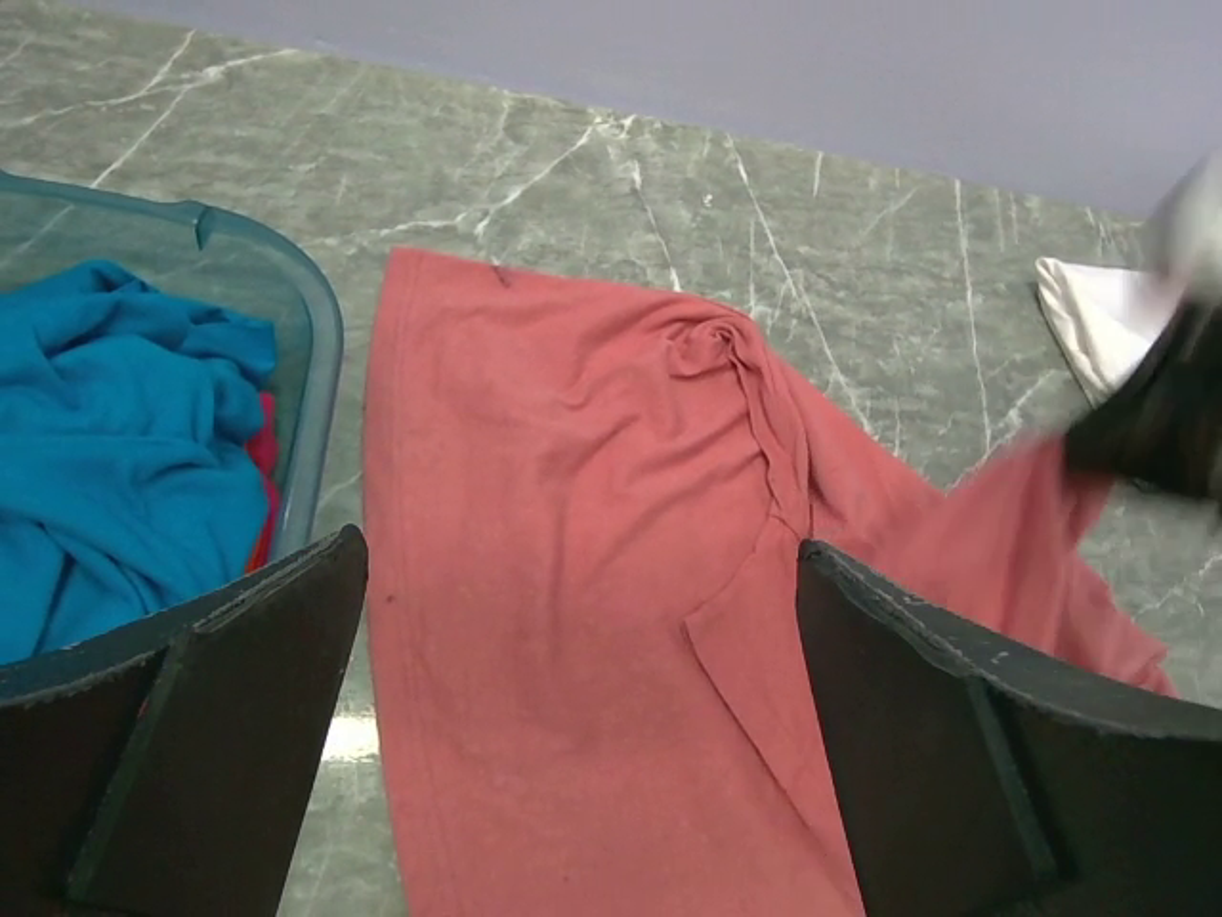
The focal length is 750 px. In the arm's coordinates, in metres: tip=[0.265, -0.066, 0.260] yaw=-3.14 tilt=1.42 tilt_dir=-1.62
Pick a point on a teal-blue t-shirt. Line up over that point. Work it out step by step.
Teal-blue t-shirt: at (105, 449)
Spot straight below the gripper: (447, 754)
Error right in the image ≈ -0.147 m
Error up in the image ≈ 0.081 m
Image right, in the arm's axes = (cos(yaw), sin(yaw)) = (cos(-3.14), sin(-3.14)) = (-1.000, -0.002)
Image up, in the arm's axes = (-sin(yaw), cos(yaw)) = (0.002, -1.000)
Move = error right × image right + error up × image up = -0.147 × (-1.000, -0.002) + 0.081 × (0.002, -1.000) = (0.147, -0.081) m
Target = tip + move = (0.265, -0.066) + (0.147, -0.081) = (0.412, -0.147) m
Length of the move = √(0.147² + (-0.081)²) = 0.168 m
Lined up to begin with (within 0.02 m)? 0.168 ≥ 0.02, so no
